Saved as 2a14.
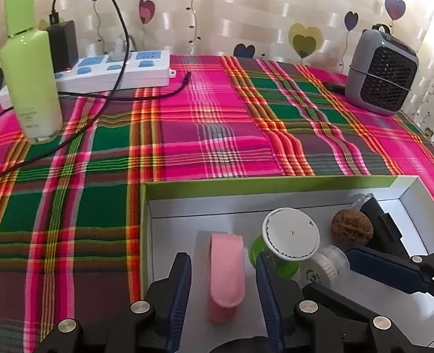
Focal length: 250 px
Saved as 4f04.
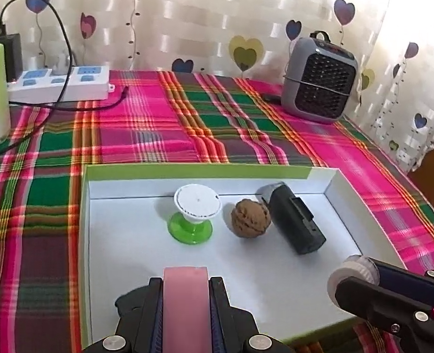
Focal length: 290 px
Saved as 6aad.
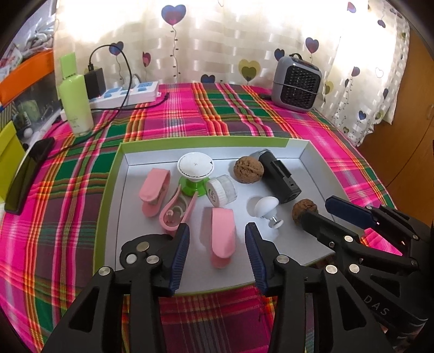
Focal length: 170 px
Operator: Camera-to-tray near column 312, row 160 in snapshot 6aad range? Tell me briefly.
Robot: 20.0 cm, roughly.
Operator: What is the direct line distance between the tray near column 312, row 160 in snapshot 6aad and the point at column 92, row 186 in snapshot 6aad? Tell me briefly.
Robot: Around 27.9 cm.
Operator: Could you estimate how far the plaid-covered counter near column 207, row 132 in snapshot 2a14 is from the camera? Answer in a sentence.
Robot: I'd say 23.0 cm.
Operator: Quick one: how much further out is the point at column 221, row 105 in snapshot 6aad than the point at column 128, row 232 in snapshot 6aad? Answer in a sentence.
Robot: It's 17.7 cm deeper.
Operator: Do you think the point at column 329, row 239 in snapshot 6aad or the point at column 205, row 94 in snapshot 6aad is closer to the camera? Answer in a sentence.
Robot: The point at column 329, row 239 in snapshot 6aad is in front.
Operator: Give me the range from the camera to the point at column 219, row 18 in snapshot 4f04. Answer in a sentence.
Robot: I'd estimate 49.4 cm.
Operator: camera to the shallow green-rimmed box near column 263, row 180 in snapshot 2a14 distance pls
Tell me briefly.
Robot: Roughly 14.9 cm from the viewpoint.
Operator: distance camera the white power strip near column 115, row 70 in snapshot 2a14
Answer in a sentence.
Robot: It's roughly 26.5 cm from the lens.
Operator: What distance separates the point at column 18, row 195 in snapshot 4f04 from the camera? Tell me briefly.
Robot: Approximately 20.1 cm.
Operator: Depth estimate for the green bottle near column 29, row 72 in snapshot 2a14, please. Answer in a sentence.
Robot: It's 15.3 cm away.
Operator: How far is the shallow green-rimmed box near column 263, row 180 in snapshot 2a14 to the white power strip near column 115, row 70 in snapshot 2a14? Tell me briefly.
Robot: Roughly 23.3 cm in a straight line.
